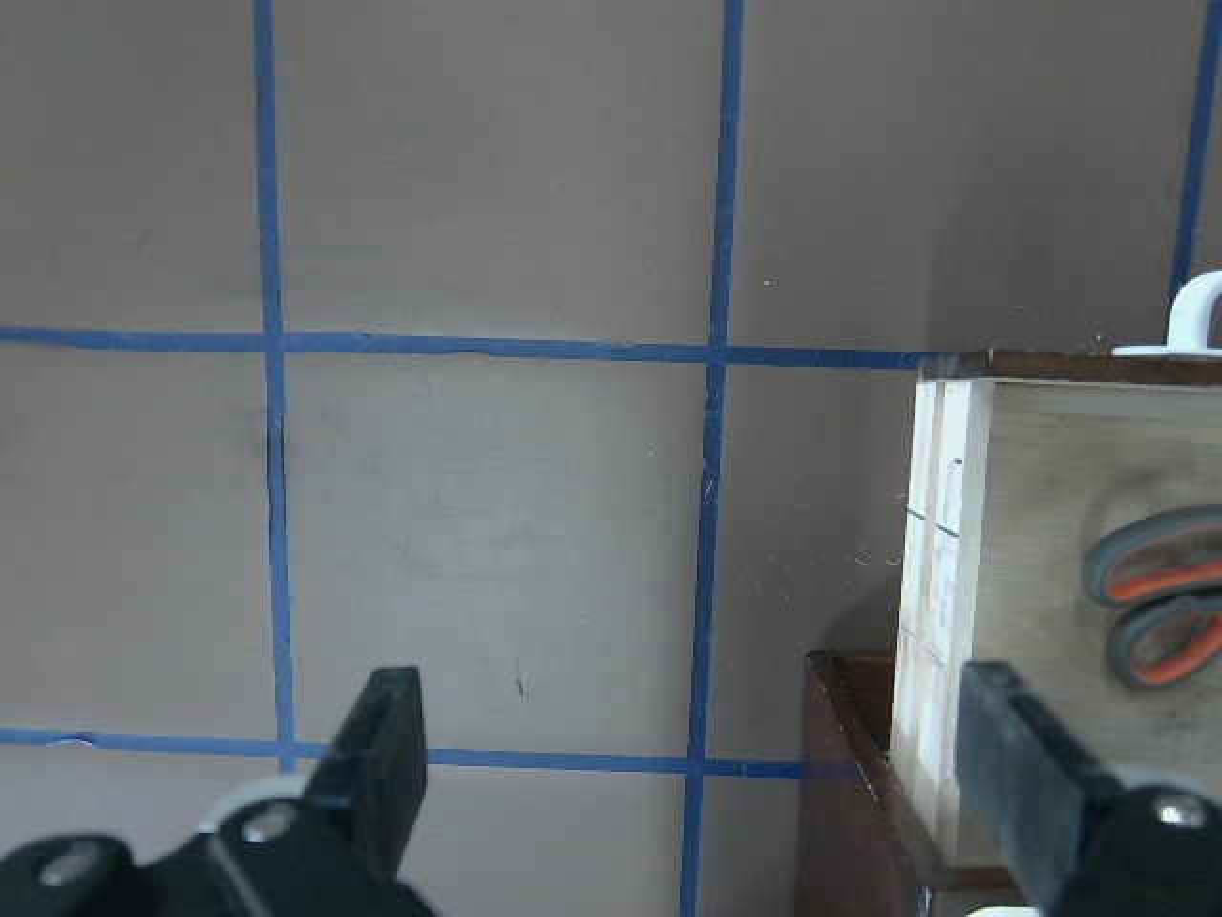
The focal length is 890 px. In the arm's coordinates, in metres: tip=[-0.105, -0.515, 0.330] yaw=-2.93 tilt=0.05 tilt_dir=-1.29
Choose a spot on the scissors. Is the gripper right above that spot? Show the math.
Scissors: at (1156, 564)
Going straight down, the gripper lands at: (663, 434)
Error right in the picture ≈ 0.201 m
Error up in the picture ≈ -0.041 m
Picture right, in the arm's axes = (cos(yaw), sin(yaw)) = (cos(-2.93), sin(-2.93)) = (-0.978, -0.210)
Picture up, in the arm's axes = (-sin(yaw), cos(yaw)) = (0.210, -0.978)
Move = error right × picture right + error up × picture up = 0.201 × (-0.978, -0.210) + (-0.041) × (0.210, -0.978) = (-0.205, -0.002) m
Goal = tip + move = (-0.105, -0.515) + (-0.205, -0.002) = (-0.310, -0.517) m
Length of the move = √((-0.205)² + (-0.002)²) = 0.205 m
Lined up (within 0.02 m)? 0.205 ≥ 0.02, so no
